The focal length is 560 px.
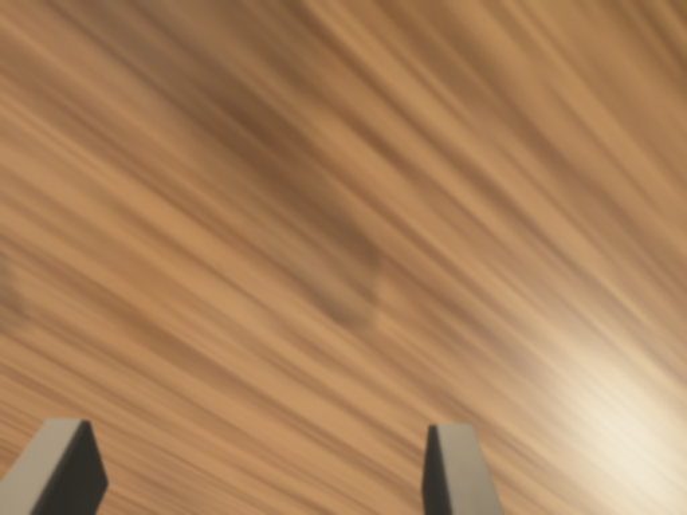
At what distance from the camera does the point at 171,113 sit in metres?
0.092

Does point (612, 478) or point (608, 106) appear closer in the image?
point (608, 106)

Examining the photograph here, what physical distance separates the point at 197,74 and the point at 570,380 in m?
0.100

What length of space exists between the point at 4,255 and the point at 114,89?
0.042 m

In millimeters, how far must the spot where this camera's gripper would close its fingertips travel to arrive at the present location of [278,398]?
20

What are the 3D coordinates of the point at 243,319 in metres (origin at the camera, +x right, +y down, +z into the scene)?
(-0.021, 0.013, 0.115)

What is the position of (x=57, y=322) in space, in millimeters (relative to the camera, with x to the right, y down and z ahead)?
(-59, 13, 115)

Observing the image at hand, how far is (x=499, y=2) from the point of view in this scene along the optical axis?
0.084 m

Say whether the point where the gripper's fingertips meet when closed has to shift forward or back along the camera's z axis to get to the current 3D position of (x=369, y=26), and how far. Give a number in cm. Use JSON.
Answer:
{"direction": "back", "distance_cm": 2.1}

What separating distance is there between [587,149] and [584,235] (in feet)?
0.057

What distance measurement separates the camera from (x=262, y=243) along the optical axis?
105 mm

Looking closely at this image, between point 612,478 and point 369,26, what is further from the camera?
point 612,478

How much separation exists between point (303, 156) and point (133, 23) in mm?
33

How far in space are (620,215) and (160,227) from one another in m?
0.085

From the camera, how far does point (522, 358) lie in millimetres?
121

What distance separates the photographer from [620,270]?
10.9cm

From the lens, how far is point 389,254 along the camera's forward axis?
10.7 cm

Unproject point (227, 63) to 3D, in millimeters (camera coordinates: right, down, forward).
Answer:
(-18, -31, 88)

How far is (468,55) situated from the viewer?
0.088 m

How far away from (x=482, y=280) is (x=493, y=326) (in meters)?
0.012

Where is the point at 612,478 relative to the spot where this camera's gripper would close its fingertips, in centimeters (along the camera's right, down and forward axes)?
(8.4, 1.8, 3.5)

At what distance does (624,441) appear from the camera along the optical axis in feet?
0.441

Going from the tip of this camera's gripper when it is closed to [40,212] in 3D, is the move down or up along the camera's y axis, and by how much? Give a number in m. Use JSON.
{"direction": "up", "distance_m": 0.046}

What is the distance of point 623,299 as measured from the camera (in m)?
0.113
